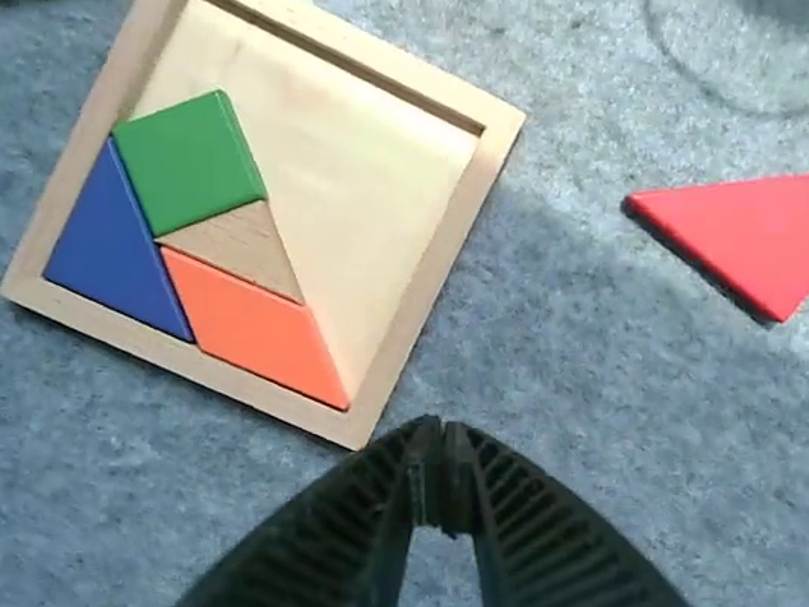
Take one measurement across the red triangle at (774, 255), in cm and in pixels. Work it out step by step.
Actual size ~ 4.7 cm
Edge pixels: (766, 177), (782, 320)
Apparent size = sqrt((782 - 766)**2 + (320 - 177)**2) = 144 px
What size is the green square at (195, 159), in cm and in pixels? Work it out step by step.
Actual size ~ 3.5 cm
Edge pixels: (132, 183), (244, 141)
Apparent size = sqrt((244 - 132)**2 + (183 - 141)**2) = 120 px
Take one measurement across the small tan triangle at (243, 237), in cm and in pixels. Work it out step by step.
Actual size ~ 2.4 cm
Edge pixels: (229, 271), (260, 200)
Apparent size = sqrt((260 - 229)**2 + (271 - 200)**2) = 77 px
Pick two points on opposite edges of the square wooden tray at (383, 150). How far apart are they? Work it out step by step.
Actual size ~ 11.9 cm
Edge pixels: (81, 112), (440, 288)
Apparent size = sqrt((440 - 81)**2 + (288 - 112)**2) = 400 px
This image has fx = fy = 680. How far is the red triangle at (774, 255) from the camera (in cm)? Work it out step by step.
Depth = focal length * actual size / apparent size = 680 * 4.7 / 144 = 22.2 cm
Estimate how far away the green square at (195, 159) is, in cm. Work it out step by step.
Depth = focal length * actual size / apparent size = 680 * 3.5 / 120 = 19.8 cm
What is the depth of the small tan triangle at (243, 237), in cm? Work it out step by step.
Depth = focal length * actual size / apparent size = 680 * 2.4 / 77 = 21.2 cm
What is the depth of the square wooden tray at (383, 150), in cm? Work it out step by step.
Depth = focal length * actual size / apparent size = 680 * 11.9 / 400 = 20.2 cm
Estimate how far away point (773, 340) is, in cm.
23.6
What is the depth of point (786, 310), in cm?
22.6
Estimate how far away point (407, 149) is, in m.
0.219
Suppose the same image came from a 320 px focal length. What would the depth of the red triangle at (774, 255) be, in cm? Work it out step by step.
Depth = focal length * actual size / apparent size = 320 * 4.7 / 144 = 10.4 cm
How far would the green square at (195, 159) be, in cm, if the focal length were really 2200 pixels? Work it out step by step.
Depth = focal length * actual size / apparent size = 2200 * 3.5 / 120 = 64.2 cm
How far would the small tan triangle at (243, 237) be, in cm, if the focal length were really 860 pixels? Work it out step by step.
Depth = focal length * actual size / apparent size = 860 * 2.4 / 77 = 26.8 cm
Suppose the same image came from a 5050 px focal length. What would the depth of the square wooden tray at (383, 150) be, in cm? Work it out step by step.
Depth = focal length * actual size / apparent size = 5050 * 11.9 / 400 = 150.2 cm
